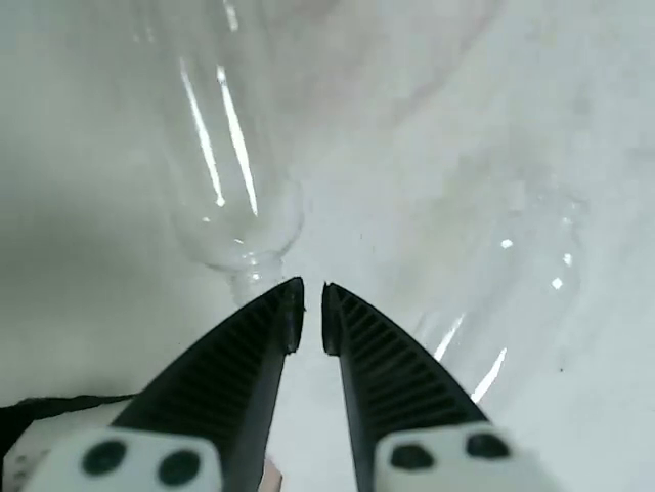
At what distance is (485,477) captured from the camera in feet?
0.23

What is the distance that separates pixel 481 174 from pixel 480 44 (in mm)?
46

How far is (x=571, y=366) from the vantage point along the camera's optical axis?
204 millimetres

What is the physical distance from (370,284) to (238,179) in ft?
0.22

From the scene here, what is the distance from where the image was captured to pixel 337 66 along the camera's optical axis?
0.533 feet

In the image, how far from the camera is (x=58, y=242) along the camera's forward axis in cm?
17.7

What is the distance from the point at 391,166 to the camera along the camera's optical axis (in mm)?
174

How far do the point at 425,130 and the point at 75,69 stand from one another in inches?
4.87

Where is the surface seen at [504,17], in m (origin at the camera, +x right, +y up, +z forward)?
(0.062, 0.076, 0.160)

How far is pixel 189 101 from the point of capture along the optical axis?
164 millimetres

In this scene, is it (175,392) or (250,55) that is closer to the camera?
(175,392)

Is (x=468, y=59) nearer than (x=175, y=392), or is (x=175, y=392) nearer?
(x=175, y=392)

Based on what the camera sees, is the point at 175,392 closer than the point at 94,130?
Yes

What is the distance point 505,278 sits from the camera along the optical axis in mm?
189

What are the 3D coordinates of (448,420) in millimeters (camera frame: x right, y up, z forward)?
(23, -32, 84)

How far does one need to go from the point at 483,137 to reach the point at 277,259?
0.09 m

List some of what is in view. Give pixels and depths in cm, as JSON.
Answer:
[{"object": "bare bottle", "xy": [217, 144], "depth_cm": 16.9}]

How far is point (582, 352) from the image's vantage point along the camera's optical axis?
20.2 centimetres
